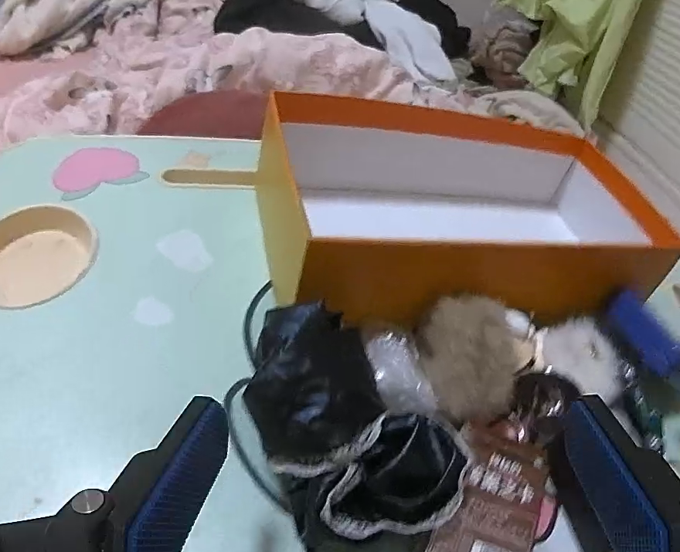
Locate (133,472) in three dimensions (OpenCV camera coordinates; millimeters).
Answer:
(-40, 37, 80)

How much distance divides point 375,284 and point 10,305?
18.1 centimetres

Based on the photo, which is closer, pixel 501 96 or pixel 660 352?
pixel 660 352

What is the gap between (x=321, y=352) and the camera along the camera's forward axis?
155mm

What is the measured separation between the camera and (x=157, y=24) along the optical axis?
3.151 ft

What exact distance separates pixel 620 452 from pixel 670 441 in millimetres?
192

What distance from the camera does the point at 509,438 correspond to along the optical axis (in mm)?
175

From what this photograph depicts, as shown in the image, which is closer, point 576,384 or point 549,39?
point 576,384

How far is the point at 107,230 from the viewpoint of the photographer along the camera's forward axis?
246mm

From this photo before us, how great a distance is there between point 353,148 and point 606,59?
2.933ft

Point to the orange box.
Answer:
(475, 242)

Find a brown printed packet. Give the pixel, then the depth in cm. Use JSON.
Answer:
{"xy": [491, 512], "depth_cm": 15.0}

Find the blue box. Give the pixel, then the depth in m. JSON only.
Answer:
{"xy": [657, 346], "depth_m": 0.207}

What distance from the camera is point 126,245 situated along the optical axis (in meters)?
0.242

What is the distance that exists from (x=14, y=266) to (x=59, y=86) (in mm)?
404

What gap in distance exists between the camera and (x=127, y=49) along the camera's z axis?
0.822m

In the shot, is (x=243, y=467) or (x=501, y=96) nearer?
(x=243, y=467)

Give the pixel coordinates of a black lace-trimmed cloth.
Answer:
(367, 442)

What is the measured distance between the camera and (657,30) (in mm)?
821

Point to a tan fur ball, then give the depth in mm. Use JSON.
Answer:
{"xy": [467, 350], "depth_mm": 182}

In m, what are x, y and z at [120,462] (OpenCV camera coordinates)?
(-0.085, 0.070, 0.159)

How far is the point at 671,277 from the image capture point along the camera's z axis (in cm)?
33.0

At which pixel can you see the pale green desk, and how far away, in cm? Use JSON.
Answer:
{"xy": [11, 404], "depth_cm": 16.1}
